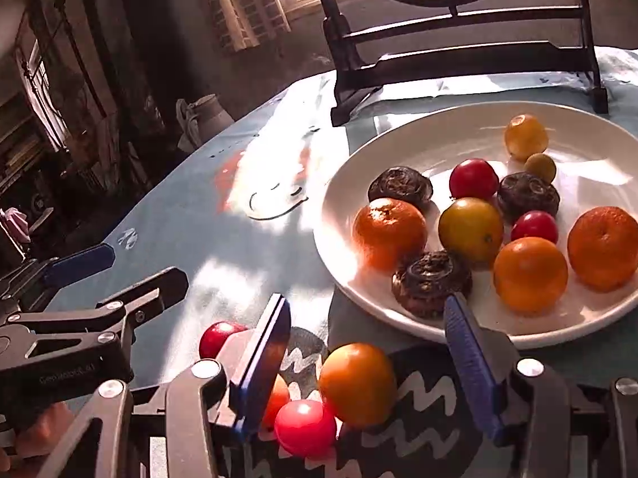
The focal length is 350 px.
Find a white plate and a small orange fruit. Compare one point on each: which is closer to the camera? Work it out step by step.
White plate: at (605, 164), depth: about 23.4 cm
Small orange fruit: at (388, 228), depth: about 19.7 cm
Comparison: 19.7 < 23.4
Answer: small orange fruit
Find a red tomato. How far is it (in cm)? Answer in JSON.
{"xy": [536, 223], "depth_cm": 17.9}
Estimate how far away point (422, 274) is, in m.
0.18
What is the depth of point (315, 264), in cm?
25.4
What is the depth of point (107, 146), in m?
1.51
